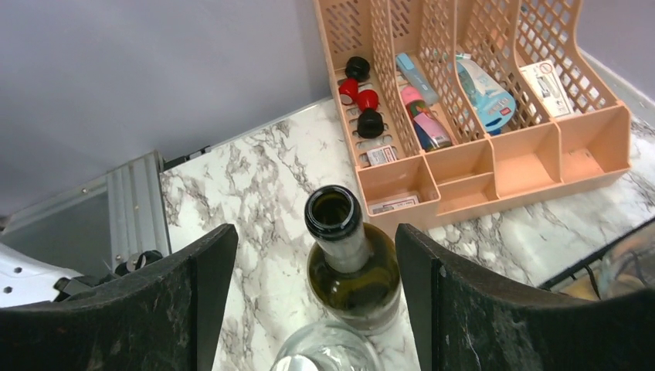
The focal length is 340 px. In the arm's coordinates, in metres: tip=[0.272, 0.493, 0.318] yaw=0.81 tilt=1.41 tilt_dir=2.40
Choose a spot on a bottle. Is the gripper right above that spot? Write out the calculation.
Bottle: pixel (353, 274)
Where the gripper would land: (321, 239)
Gap right in the image ≈ 0.009 m
Gap up in the image ≈ 0.005 m, after correcting for the viewing angle (in raw pixels, the point is below the landing spot)
Image right, in the arm's axes = (cos(yaw), sin(yaw)) = (cos(0.81), sin(0.81)) = (0.689, 0.724)
Image up, in the arm's axes = (-sin(yaw), cos(yaw)) = (-0.724, 0.689)
Move = gap right × image right + gap up × image up = 0.009 × (0.689, 0.724) + 0.005 × (-0.724, 0.689) = (0.003, 0.010) m
Target = tip + move = (0.272, 0.493) + (0.003, 0.010) = (0.275, 0.503) m
Distance to move = √(0.003² + 0.010²) = 0.010 m
Lined up (within 0.02 m)? 0.010 < 0.02, so yes
